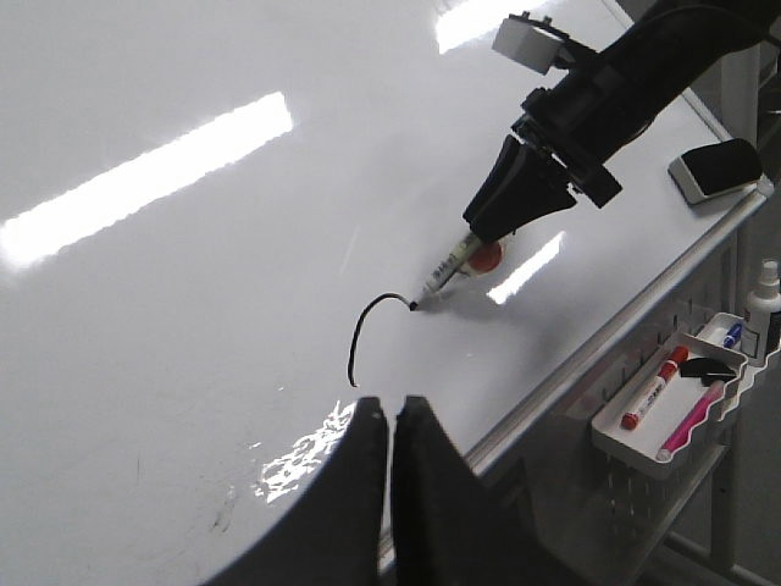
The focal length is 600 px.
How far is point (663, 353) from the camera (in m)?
0.716
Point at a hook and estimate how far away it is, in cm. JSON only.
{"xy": [361, 320], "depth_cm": 45.2}
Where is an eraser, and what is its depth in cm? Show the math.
Pixel: (720, 169)
Endpoints: (707, 145), (724, 195)
Span in the image = sqrt((724 - 707)^2 + (195 - 145)^2) = 53 px
Real span ≈ 5.8 cm
Depth = focal length * real span / span in the image = 600 * 5.8 / 53 = 65.7 cm
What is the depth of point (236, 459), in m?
0.385
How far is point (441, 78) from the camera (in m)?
0.576
